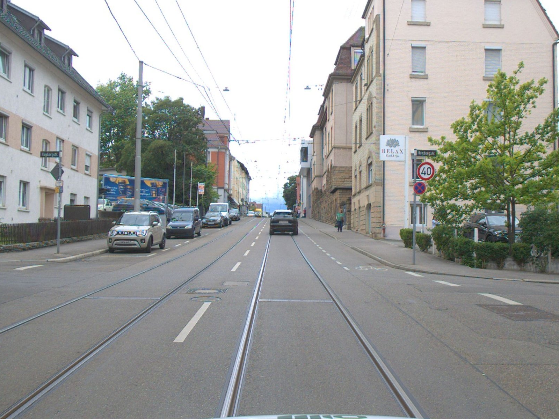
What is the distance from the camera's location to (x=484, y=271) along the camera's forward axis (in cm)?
1674

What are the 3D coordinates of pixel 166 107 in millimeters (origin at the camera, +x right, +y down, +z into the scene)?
(-14223, -12190, 71160)

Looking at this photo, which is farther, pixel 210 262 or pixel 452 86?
pixel 452 86

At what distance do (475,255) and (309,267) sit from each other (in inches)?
228

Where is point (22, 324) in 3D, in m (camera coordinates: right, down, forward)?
(-3.51, 1.50, 7.81)

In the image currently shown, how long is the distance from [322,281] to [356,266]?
514cm

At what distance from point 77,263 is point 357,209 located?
2732cm

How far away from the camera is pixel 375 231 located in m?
34.6

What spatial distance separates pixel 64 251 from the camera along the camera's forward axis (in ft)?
67.2

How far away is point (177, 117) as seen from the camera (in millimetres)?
70955

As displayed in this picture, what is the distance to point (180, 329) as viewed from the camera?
741 cm

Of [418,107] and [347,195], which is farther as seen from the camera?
[347,195]

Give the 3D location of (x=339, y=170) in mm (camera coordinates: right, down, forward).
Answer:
(6473, -3956, 60501)

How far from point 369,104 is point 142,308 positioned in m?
30.8

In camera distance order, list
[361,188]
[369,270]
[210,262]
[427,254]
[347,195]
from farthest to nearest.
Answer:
[347,195] → [361,188] → [427,254] → [210,262] → [369,270]

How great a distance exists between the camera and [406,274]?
15620mm

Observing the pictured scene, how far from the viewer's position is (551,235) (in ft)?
57.9

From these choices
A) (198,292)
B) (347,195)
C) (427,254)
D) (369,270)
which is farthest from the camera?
(347,195)

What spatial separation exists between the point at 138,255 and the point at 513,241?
546 inches

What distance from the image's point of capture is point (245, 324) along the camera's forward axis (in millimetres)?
7919

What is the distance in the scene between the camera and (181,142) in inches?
2848

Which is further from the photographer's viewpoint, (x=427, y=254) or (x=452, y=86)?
(x=452, y=86)

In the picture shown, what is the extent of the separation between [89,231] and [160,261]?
10101 millimetres
